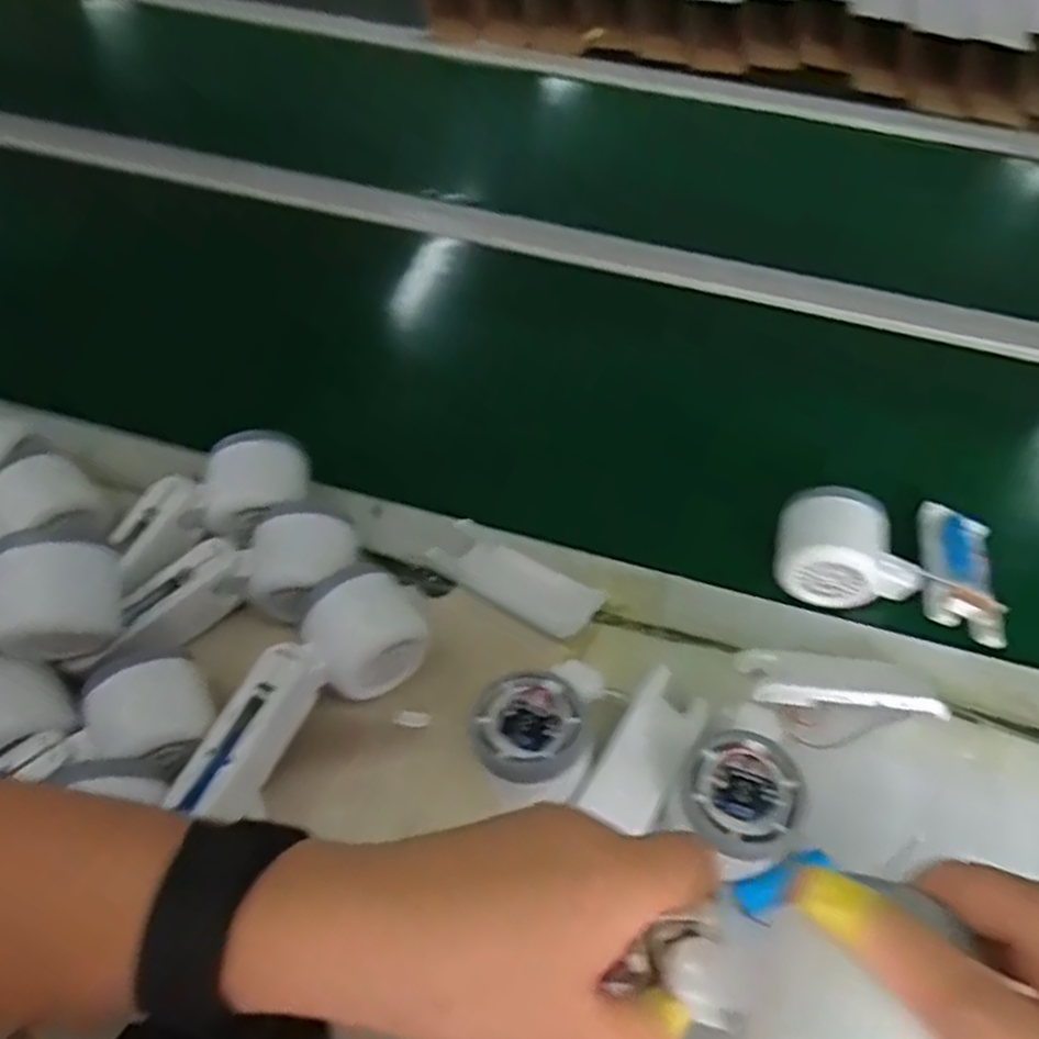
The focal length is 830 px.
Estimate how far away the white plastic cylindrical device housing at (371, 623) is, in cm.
45.7
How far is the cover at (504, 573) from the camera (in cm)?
50.6
